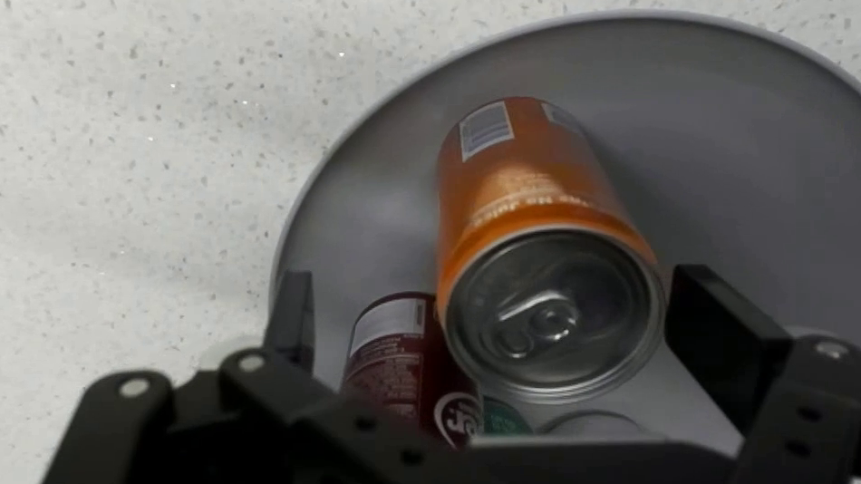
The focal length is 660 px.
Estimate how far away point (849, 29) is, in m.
0.229
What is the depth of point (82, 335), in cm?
31.5
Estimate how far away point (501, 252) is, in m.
0.161
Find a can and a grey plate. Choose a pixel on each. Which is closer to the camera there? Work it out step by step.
Can: pixel (552, 303), depth: about 16.7 cm
Grey plate: pixel (757, 153), depth: about 24.7 cm
Depths: 16.7 < 24.7
Closer to the camera: can
